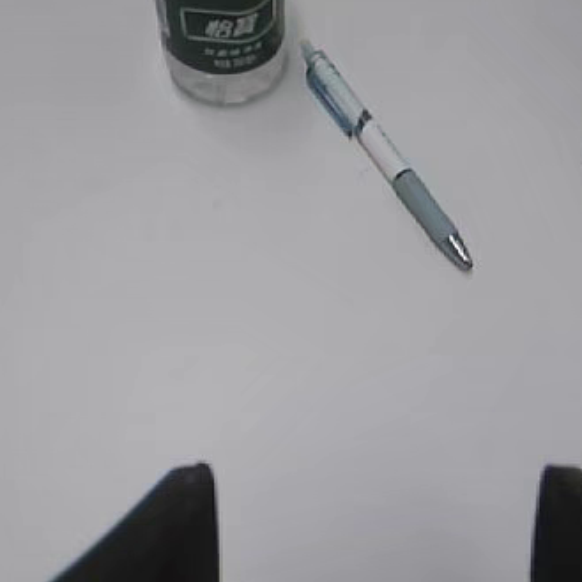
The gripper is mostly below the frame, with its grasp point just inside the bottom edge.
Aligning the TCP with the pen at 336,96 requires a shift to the left.
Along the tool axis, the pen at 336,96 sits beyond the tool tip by 33 centimetres.
